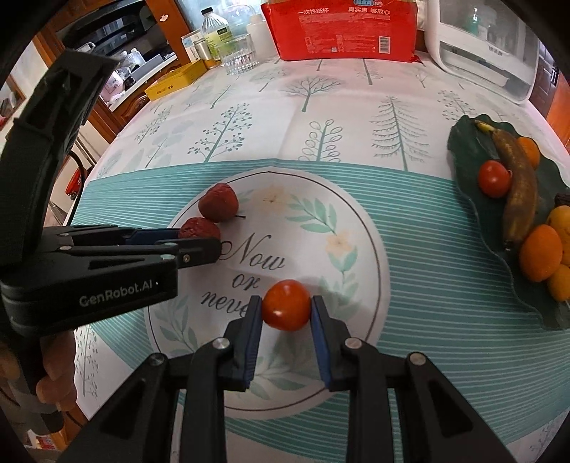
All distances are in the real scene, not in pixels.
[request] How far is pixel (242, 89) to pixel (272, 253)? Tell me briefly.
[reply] approx 316mm
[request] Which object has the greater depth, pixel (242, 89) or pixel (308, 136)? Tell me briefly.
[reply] Pixel (242, 89) is more distant.
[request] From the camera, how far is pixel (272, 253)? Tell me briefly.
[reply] Roughly 156mm.
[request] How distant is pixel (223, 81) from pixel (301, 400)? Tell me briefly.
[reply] It comes to 521mm.
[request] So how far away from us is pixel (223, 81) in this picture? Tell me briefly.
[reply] Pixel (223, 81) sits about 349mm away.
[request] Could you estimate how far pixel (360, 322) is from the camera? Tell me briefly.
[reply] It's 123mm away.
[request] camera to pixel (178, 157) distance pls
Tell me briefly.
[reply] Its depth is about 245mm.
